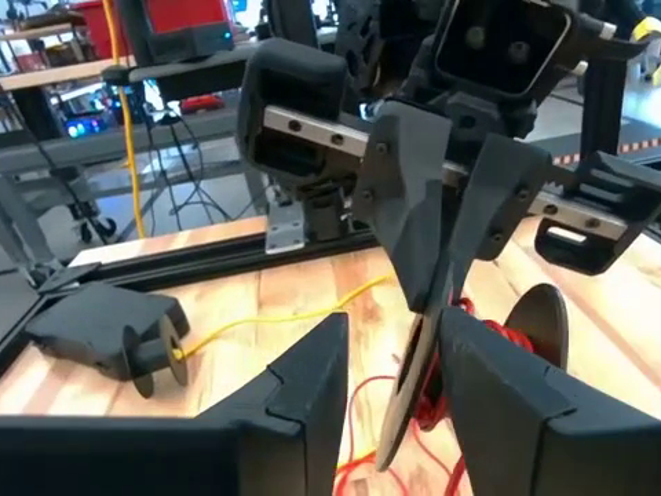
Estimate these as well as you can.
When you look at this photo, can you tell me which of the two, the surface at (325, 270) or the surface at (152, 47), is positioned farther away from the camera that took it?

surface at (152, 47)

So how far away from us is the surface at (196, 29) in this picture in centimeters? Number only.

79.3

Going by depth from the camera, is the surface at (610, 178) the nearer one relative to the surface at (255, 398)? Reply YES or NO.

NO

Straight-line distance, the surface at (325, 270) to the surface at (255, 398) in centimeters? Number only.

48.1

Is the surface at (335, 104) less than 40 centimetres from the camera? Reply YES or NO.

YES

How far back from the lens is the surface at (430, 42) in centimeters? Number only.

19.6

